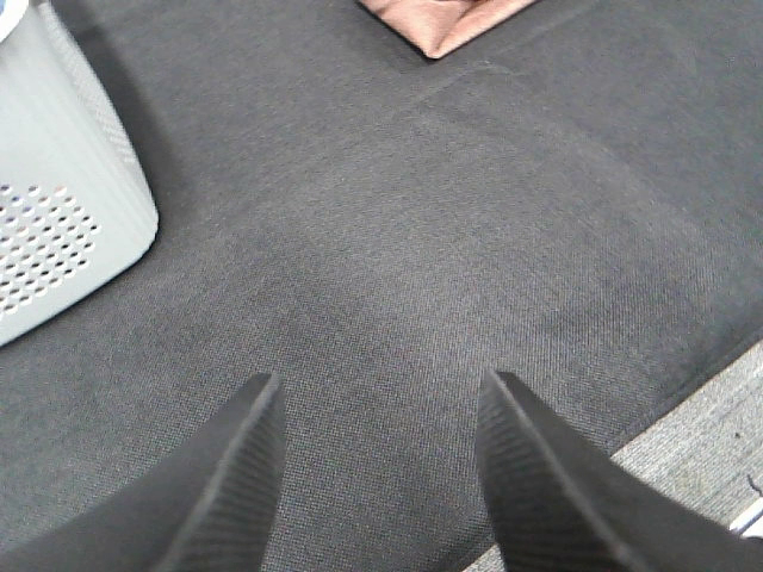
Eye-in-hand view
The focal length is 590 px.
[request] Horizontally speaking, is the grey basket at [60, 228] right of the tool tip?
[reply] no
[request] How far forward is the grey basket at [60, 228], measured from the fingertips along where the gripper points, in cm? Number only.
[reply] 24.5
